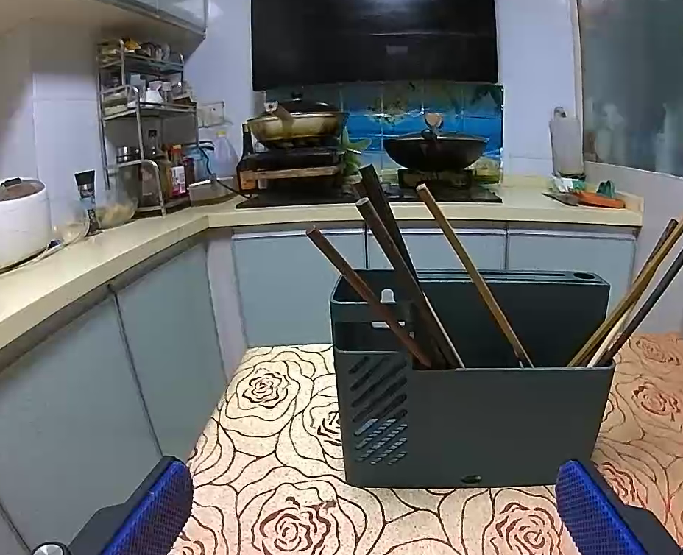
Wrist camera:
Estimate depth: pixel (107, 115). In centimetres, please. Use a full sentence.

Pixel (107, 115) has a depth from the camera of 124.9 cm.

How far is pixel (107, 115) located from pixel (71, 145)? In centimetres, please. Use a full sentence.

The distance separating pixel (107, 115) and pixel (71, 145) is roughly 17.7 cm.

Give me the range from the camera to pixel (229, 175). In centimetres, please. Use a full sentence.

The estimated depth of pixel (229, 175) from the camera is 164.1 cm.

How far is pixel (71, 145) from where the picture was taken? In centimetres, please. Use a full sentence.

In this image, the depth of pixel (71, 145) is roughly 113.1 cm.

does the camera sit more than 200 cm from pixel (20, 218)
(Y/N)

N

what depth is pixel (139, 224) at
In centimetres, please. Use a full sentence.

The z-distance from the camera to pixel (139, 224) is 121.1 cm.

